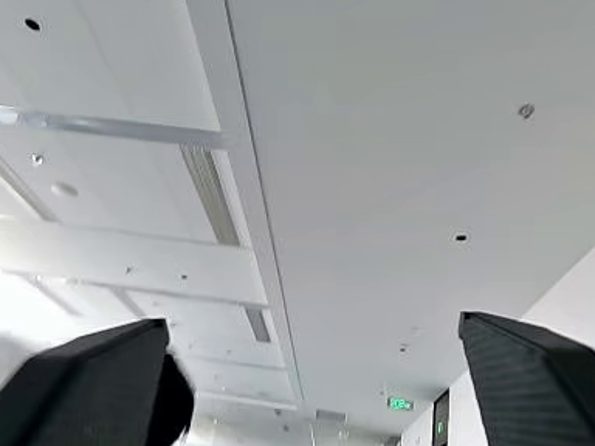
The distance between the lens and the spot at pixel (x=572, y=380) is 2.4 inches.
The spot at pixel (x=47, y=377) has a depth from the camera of 2.7 inches.
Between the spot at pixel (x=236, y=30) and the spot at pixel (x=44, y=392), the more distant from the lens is the spot at pixel (x=236, y=30).
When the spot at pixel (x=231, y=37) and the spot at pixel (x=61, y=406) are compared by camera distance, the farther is the spot at pixel (x=231, y=37).
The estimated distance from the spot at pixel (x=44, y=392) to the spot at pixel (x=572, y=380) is 2.9 inches.
